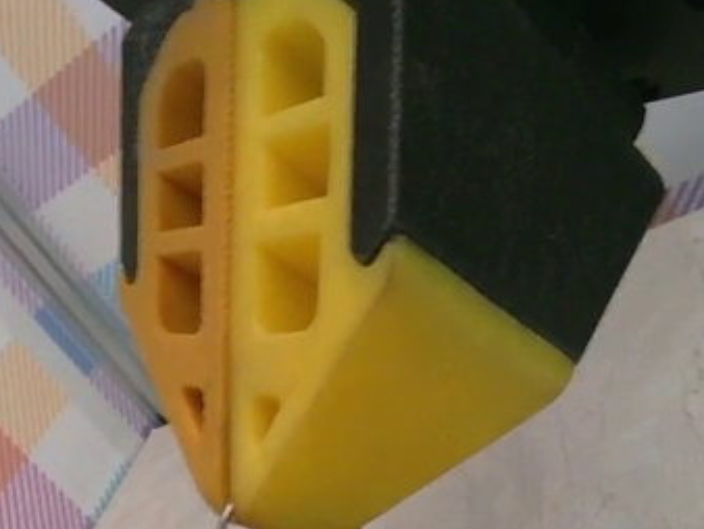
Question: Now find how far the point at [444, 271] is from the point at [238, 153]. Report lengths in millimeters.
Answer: 30 mm.

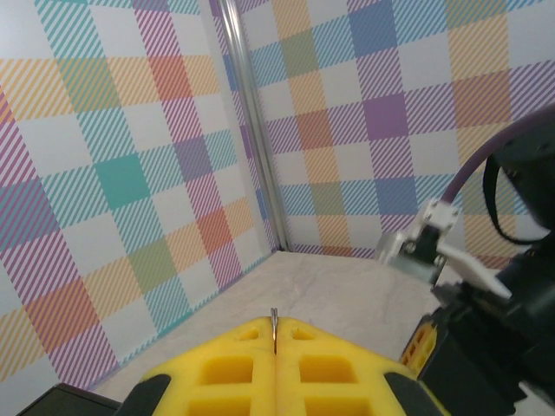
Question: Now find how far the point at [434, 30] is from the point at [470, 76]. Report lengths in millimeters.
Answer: 107 mm.

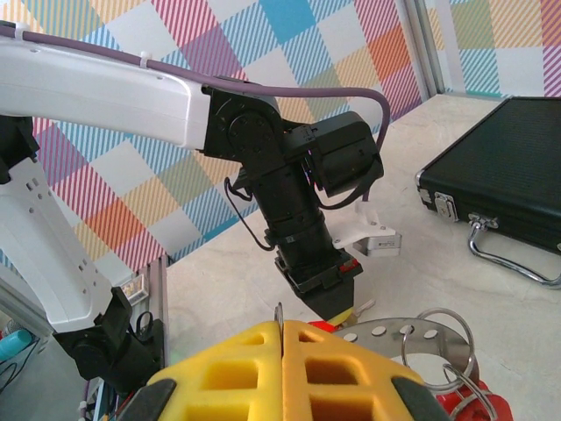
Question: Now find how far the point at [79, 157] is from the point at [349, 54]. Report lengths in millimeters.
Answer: 583 mm.

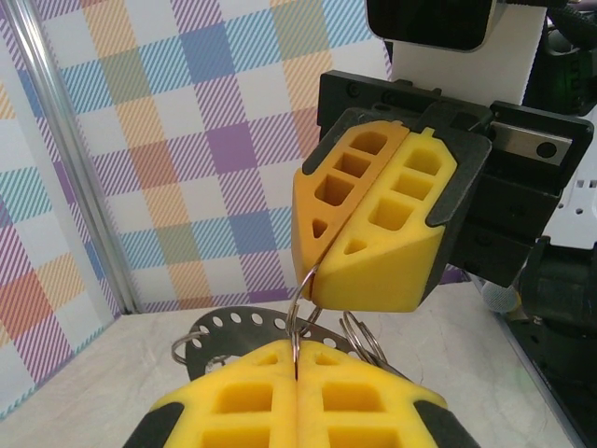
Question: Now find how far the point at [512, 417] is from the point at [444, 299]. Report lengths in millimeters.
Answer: 244 mm.

